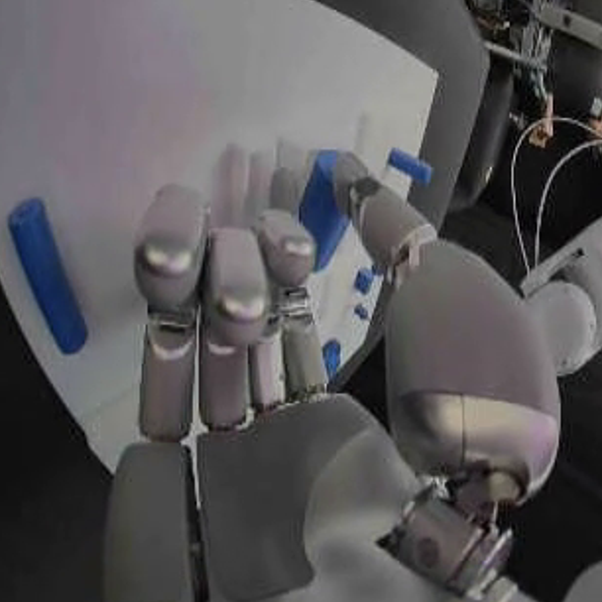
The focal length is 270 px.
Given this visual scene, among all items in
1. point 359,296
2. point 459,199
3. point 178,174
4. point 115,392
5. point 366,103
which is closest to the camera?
point 178,174

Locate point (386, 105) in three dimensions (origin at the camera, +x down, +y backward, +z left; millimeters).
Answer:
(-136, -195, -74)

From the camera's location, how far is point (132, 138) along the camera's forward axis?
8.5 centimetres

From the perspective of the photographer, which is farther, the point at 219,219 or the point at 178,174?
the point at 219,219

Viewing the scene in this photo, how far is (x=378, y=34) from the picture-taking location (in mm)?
149

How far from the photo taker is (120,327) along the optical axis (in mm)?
122

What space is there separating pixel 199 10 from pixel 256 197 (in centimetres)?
8.6

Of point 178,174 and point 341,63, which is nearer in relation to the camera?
point 178,174

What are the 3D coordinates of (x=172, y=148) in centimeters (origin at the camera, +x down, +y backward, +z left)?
(-5.0, -9.9, 5.7)

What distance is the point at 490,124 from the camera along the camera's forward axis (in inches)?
39.22

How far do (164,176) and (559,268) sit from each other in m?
0.38

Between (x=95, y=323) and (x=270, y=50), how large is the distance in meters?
0.14

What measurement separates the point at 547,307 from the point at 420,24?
0.884 feet

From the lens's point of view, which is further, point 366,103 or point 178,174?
point 366,103

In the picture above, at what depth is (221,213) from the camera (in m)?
0.14

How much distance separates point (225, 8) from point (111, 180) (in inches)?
2.91

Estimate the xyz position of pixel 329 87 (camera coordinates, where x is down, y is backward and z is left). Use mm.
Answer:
(-107, -143, -16)

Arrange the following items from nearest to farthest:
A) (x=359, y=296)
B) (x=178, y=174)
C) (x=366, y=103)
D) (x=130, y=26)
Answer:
(x=130, y=26) → (x=178, y=174) → (x=366, y=103) → (x=359, y=296)

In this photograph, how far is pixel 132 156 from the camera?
8.9cm

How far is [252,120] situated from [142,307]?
9.7cm

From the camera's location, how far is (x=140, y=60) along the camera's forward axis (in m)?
0.07

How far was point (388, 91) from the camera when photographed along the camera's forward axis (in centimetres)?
18.8

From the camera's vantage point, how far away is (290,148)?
147mm
